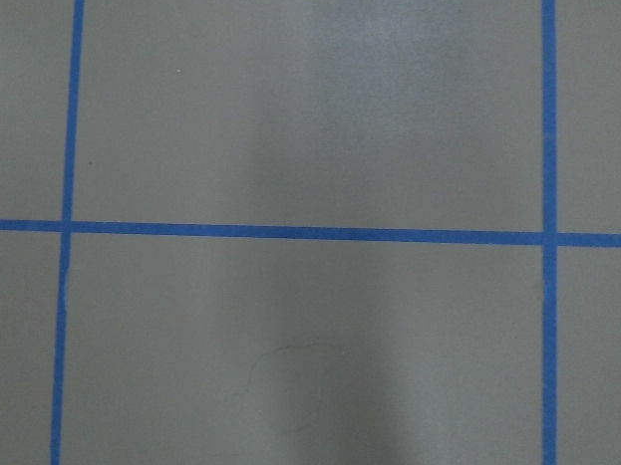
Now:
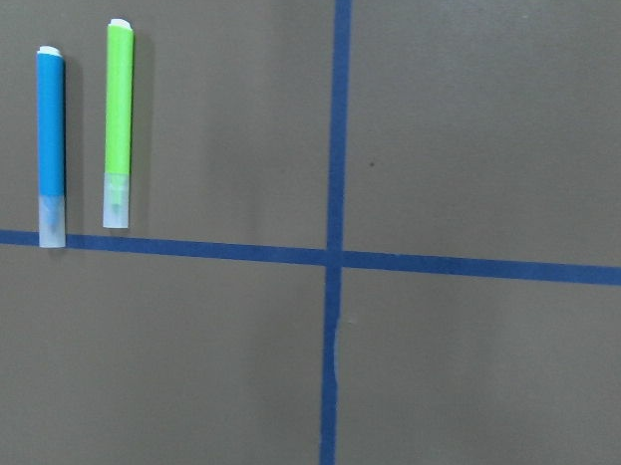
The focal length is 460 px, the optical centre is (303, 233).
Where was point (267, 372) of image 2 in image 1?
[23, 309]
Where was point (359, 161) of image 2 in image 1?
[83, 161]
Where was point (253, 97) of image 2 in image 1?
[20, 120]
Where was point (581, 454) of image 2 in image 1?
[216, 351]
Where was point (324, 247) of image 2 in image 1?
[58, 219]
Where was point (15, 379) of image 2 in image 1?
out of view
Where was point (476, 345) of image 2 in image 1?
[153, 281]
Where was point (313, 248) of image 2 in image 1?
[54, 220]
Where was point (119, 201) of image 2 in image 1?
out of view
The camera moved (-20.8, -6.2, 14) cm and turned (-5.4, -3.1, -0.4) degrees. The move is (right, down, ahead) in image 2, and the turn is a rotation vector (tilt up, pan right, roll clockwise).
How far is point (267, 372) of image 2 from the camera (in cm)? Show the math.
In image 1: (23, 309)
Lens distortion: small
Corrected for the turn = (23, 309) rotated by (5.4, 3.1, 0.4) degrees = (58, 262)
Shift in x = 58 − 267 = -209 px
Pixels from centre = 58 − 303 = -245 px
Depth = (focal length × move right − pixels from centre × move ahead) / shift = (460 × (-20.8) − (-245) × 14) / (-209) = (-9568 − (-3430)) / (-209) = -6138 / (-209) = 29.4 cm
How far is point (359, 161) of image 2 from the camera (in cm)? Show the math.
In image 1: (83, 161)
Lens distortion: small
Corrected for the turn = (83, 161) rotated by (5.4, 3.1, 0.4) degrees = (110, 117)
Shift in x = 110 − 359 = -249 px
Pixels from centre = 110 − 303 = -193 px
Depth = (focal length × move right − pixels from centre × move ahead) / shift = (460 × (-20.8) − (-193) × 14) / (-249) = (-9568 − (-2702)) / (-249) = -6866 / (-249) = 27.6 cm
